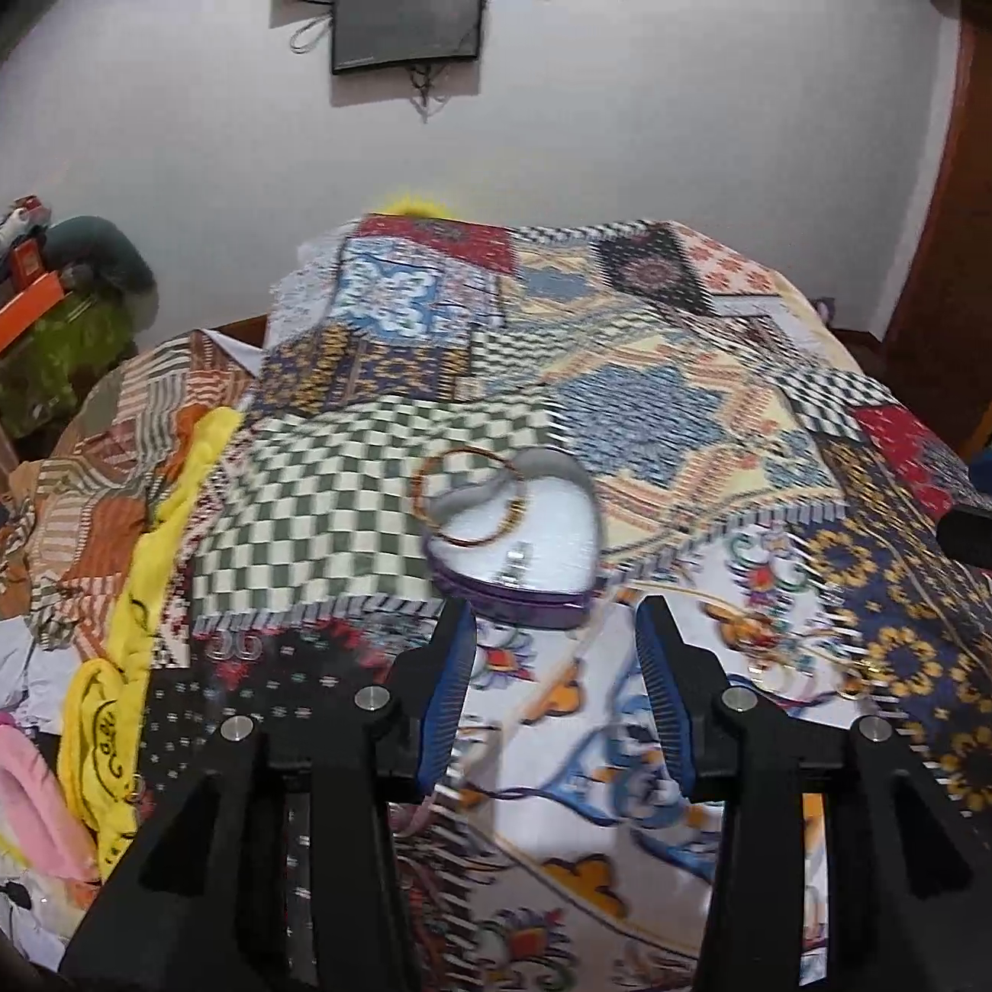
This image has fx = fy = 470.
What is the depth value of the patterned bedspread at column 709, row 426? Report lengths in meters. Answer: Measured from the camera, the patterned bedspread at column 709, row 426 is 0.312 m away.
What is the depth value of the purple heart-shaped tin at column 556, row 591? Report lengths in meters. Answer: Measured from the camera, the purple heart-shaped tin at column 556, row 591 is 0.212 m away.
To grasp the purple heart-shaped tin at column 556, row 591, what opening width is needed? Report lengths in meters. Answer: The estimated width of the purple heart-shaped tin at column 556, row 591 is 0.092 m.
